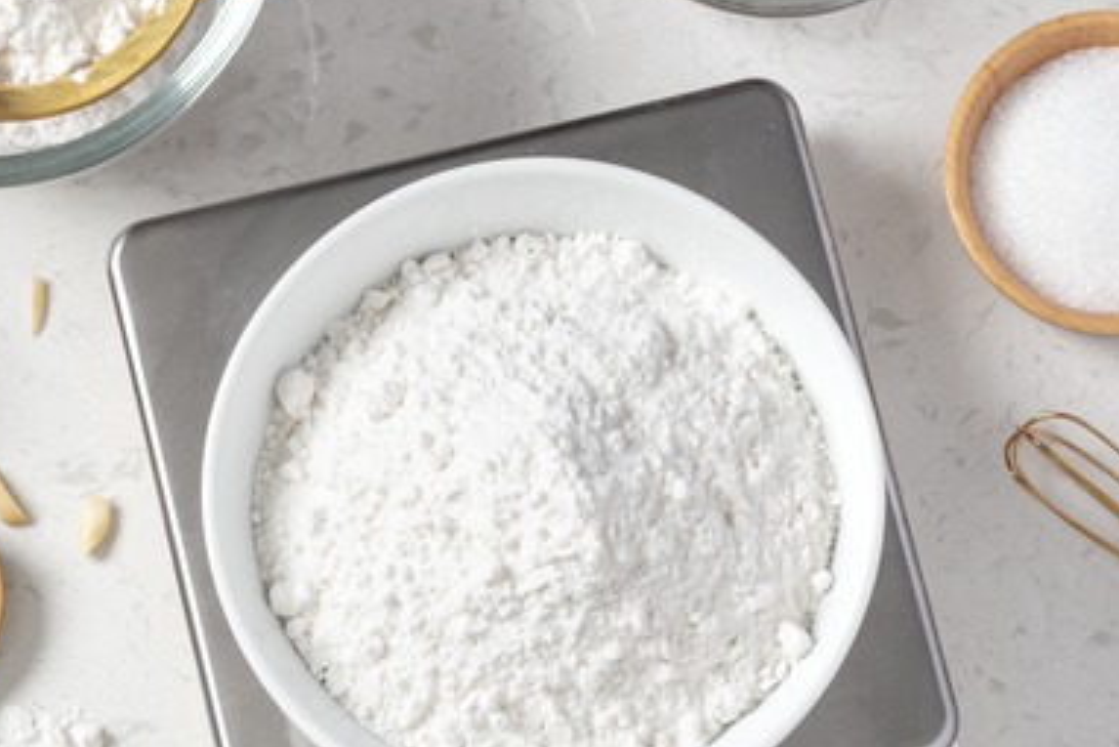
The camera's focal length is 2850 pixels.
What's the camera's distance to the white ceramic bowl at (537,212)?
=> 23.9in
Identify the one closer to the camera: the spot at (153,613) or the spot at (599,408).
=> the spot at (599,408)
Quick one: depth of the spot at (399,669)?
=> 23.1in
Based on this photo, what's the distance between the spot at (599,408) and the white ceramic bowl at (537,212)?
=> 2.1in
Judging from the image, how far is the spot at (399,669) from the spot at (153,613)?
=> 4.2in
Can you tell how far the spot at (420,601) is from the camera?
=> 23.0in
